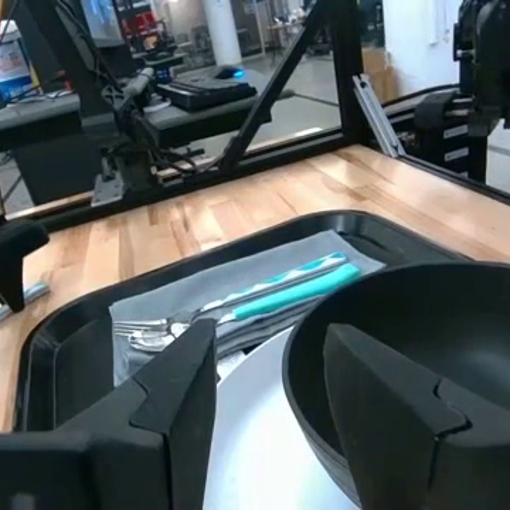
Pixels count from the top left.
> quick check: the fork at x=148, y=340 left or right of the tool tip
Left.
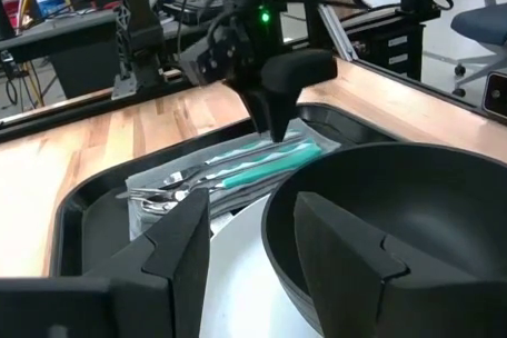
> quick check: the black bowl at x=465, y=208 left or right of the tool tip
Right.
